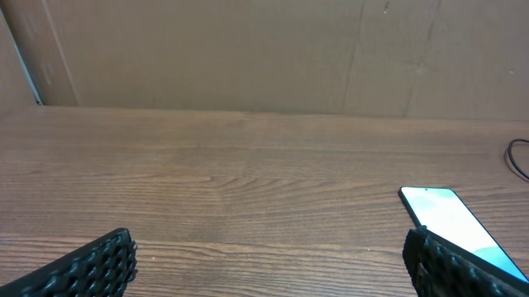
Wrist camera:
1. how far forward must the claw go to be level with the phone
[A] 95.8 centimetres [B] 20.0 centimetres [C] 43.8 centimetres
[B]
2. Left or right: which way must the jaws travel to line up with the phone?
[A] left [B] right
[B]
